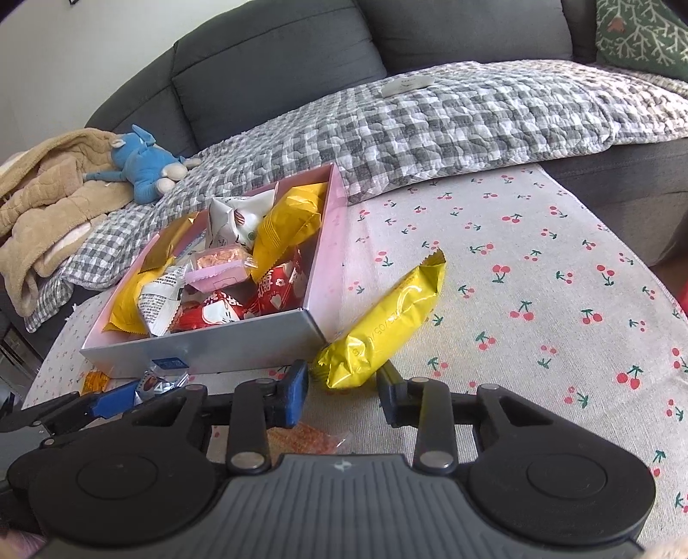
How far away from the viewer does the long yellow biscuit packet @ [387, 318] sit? 135mm.
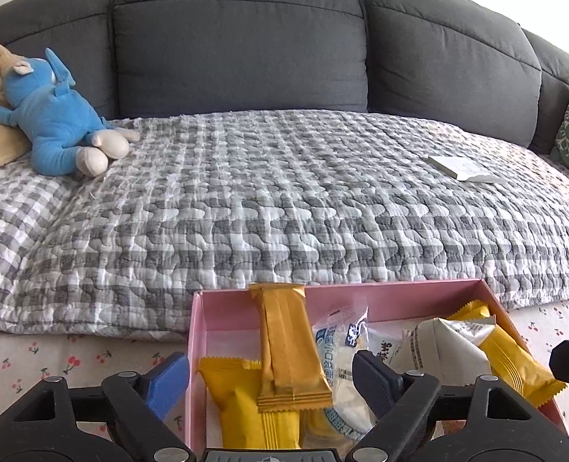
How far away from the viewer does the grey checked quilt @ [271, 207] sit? 325mm.
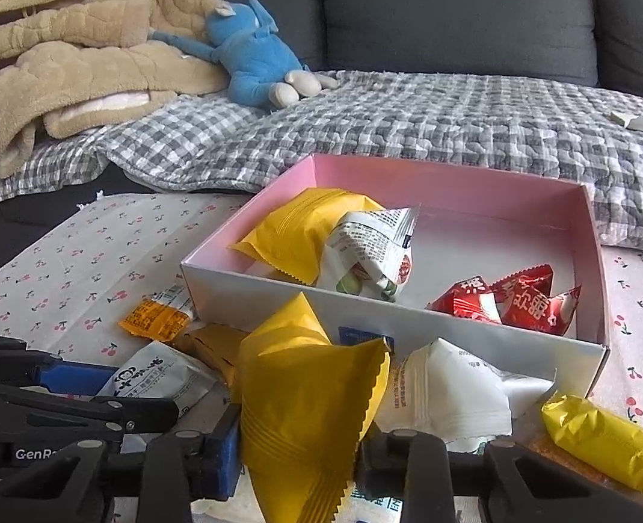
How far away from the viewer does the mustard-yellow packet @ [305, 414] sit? 117mm.
